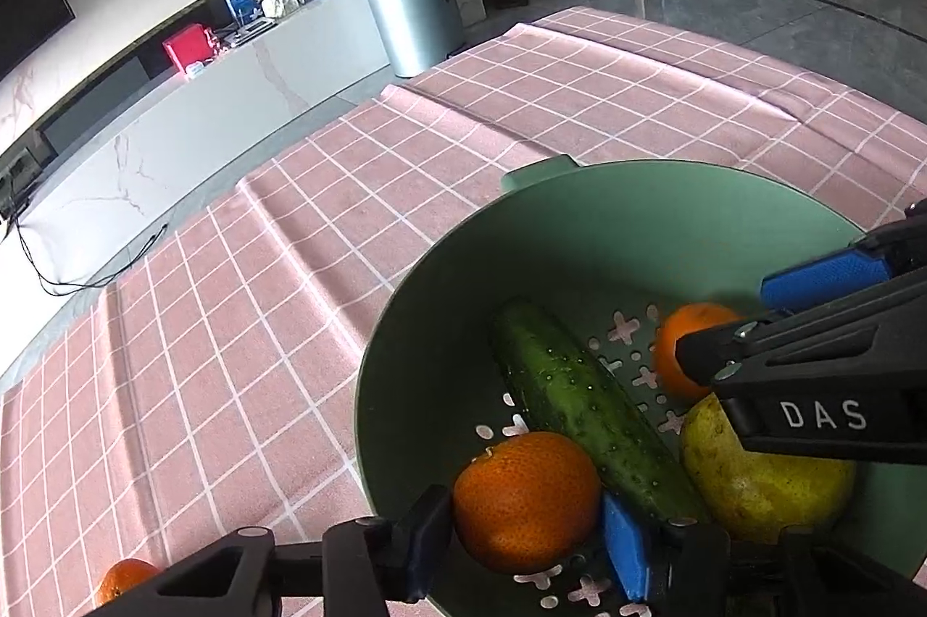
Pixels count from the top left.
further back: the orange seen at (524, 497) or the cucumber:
The cucumber.
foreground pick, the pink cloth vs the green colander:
The green colander.
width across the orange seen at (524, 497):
41 mm.
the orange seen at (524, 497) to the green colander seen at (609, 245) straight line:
139 mm.
